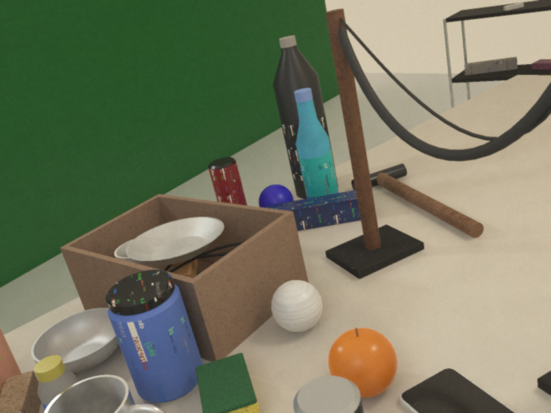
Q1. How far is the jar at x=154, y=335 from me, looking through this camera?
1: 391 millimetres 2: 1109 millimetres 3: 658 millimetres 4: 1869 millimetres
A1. 3: 658 millimetres

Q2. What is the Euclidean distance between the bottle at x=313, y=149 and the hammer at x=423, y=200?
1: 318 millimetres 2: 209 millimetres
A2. 2: 209 millimetres

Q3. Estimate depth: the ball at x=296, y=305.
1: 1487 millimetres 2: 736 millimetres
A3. 2: 736 millimetres

